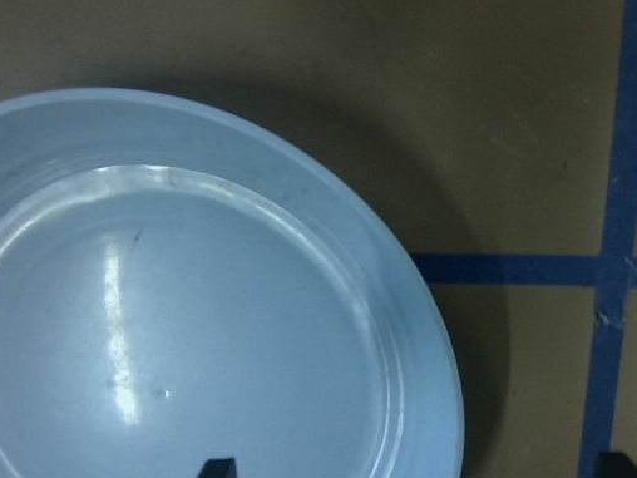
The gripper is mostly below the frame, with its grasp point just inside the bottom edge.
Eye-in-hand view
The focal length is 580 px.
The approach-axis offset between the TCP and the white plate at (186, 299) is three centimetres.
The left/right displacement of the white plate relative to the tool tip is seven centimetres left.
